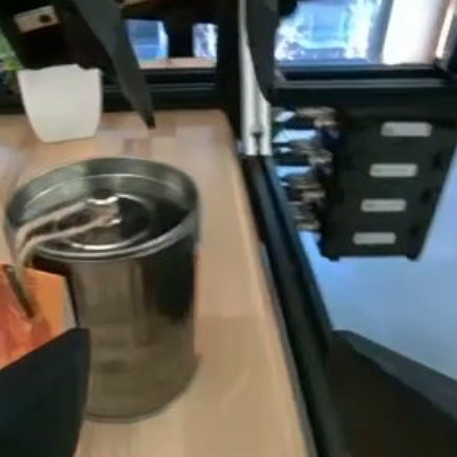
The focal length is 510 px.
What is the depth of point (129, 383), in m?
0.208
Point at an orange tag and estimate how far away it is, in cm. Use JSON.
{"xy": [18, 333], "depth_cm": 19.0}
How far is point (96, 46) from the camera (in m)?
0.257
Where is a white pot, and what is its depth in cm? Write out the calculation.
Position in the image: (63, 87)
Opposite edges: (24, 107), (100, 98)
Span in pixels = √((100 - 24)² + (107 - 98)²) = 77 px
Physical span ≈ 6.5 cm
Distance = focal length × physical span / span in pixels = 510 × 6.5 / 77 = 43.1 cm
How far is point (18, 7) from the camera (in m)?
0.253
